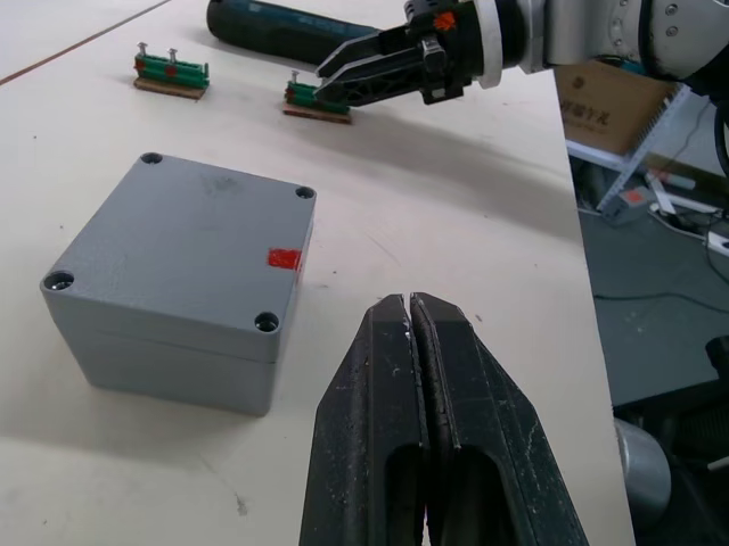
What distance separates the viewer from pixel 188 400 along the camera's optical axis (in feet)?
0.538

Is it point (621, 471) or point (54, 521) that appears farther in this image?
point (621, 471)

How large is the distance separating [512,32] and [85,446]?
30.8cm

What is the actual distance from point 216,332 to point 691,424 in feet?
1.949

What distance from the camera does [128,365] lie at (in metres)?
0.150

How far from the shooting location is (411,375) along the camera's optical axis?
6.8 centimetres

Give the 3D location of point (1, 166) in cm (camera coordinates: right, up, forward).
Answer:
(-18.6, 5.4, 22.6)

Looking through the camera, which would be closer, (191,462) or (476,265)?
(191,462)

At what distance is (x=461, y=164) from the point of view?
0.330 m

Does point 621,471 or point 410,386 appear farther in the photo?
point 621,471

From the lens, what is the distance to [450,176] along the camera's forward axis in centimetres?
31.4

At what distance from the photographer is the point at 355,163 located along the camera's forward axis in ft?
0.978

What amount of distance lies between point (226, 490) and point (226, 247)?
82mm

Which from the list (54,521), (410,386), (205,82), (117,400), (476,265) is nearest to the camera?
(410,386)

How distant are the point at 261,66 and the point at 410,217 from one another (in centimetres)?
19.4

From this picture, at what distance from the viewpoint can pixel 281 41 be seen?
0.362 m

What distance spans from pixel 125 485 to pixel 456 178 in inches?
10.26

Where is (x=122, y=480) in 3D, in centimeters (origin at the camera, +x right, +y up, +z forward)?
(-7.9, -6.8, 14.4)

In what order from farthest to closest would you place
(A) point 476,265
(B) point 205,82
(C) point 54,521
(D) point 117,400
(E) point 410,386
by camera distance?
(B) point 205,82, (A) point 476,265, (D) point 117,400, (C) point 54,521, (E) point 410,386

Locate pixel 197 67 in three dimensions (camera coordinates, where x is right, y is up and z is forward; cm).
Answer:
(-11.4, 13.9, 30.2)

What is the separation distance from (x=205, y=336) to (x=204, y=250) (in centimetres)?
3.0

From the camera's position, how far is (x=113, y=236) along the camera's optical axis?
0.475 ft

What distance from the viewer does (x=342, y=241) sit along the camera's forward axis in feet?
0.805
